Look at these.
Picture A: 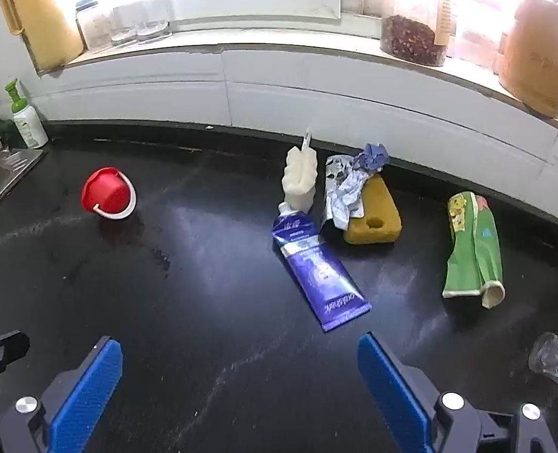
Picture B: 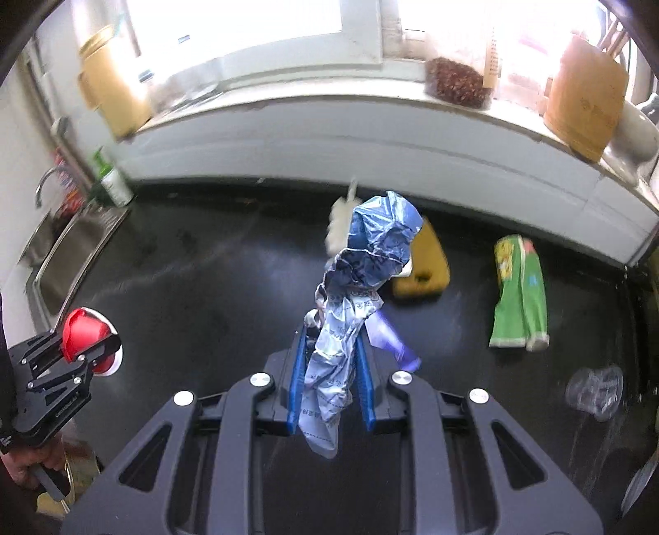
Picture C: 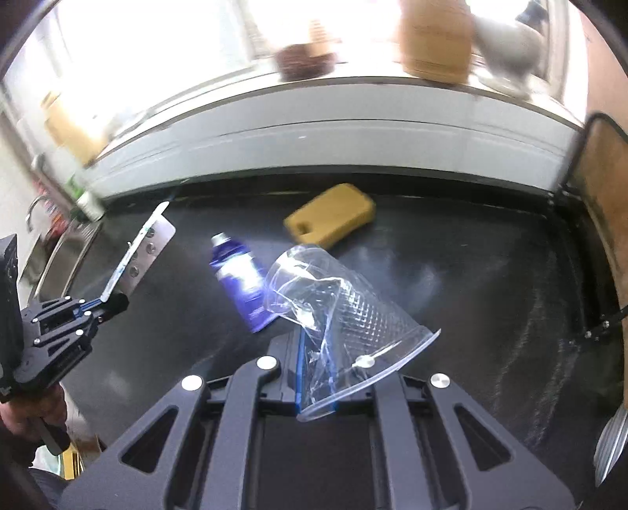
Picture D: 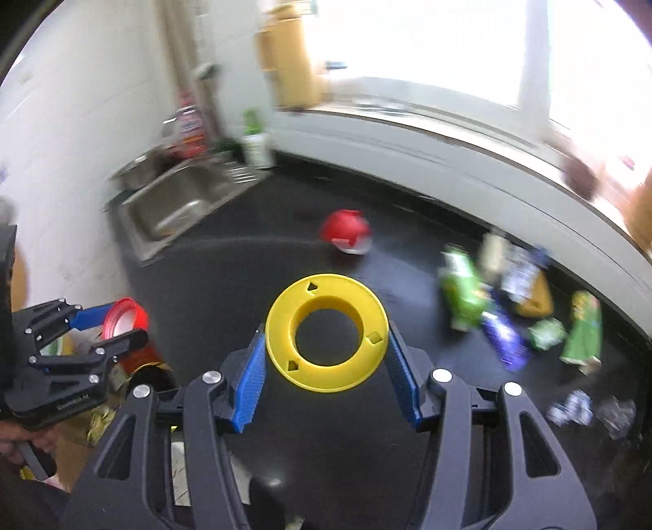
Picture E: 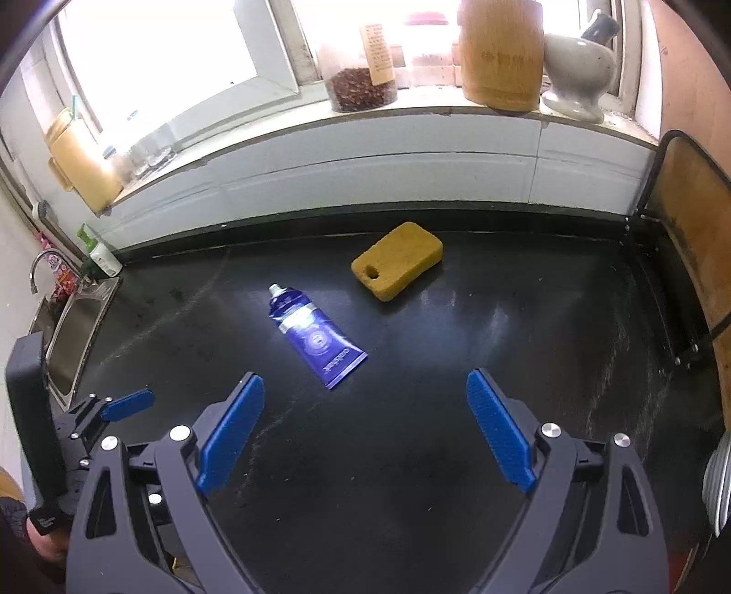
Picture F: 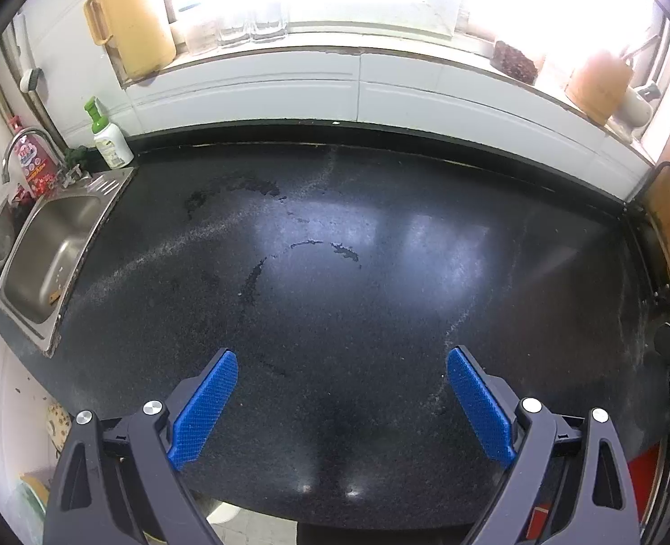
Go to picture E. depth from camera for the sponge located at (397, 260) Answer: 325 millimeters
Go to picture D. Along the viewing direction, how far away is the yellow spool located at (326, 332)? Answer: 334 millimeters
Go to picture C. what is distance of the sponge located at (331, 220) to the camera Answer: 295 millimeters
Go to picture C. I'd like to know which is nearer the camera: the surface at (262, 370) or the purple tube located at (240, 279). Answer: The surface at (262, 370)
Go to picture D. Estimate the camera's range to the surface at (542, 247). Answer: 323 millimeters
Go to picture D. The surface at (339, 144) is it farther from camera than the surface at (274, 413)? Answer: Yes
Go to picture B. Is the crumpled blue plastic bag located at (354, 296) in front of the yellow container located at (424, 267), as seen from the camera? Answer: Yes
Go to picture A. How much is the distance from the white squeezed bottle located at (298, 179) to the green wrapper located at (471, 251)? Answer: 211 millimeters
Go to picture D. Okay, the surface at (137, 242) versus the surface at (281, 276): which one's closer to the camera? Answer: The surface at (281, 276)
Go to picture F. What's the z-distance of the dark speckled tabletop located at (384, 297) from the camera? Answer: 302 millimeters
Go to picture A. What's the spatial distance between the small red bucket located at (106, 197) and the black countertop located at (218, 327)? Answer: 220 millimeters
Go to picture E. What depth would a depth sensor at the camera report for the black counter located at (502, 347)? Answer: 271 millimeters
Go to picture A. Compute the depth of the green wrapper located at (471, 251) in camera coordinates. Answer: 296 millimeters
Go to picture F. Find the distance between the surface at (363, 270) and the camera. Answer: 318 millimeters
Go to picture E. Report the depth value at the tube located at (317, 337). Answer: 312 millimeters
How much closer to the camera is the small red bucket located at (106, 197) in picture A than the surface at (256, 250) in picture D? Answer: 96 millimeters
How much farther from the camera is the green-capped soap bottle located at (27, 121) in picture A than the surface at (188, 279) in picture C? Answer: 183 millimeters
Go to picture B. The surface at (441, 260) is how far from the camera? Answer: 269 millimeters
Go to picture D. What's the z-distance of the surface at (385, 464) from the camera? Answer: 214 millimeters
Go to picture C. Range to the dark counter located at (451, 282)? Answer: 250 millimeters
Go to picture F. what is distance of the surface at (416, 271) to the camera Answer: 317 millimeters
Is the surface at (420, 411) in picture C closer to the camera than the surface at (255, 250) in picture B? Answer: Yes
